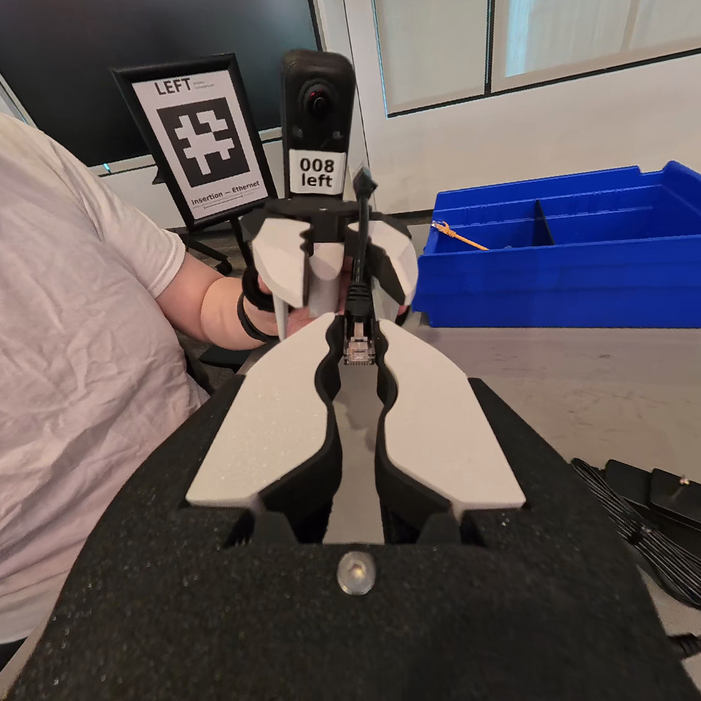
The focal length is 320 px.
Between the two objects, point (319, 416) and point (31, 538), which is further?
point (31, 538)

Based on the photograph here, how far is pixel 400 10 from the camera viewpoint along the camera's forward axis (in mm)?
2066

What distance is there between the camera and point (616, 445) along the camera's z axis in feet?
0.793

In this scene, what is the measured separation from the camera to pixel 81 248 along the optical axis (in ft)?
1.123

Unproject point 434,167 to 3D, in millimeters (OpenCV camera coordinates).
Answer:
(665, -1422, 2508)

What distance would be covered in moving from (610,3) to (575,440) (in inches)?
113.07

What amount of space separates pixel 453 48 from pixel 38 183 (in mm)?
2722

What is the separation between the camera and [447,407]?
8.3 centimetres

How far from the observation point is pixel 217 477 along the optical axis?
2.63 inches

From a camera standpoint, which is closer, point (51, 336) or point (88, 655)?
point (88, 655)

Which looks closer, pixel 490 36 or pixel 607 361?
pixel 607 361

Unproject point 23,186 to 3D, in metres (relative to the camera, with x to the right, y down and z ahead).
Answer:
(-0.308, -0.155, 0.315)

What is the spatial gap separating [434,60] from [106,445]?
2.865 m

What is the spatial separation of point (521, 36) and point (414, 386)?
2913mm

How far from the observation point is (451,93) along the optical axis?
2.245 meters

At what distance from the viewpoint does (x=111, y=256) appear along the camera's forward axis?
377mm

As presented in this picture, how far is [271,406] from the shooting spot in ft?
0.274

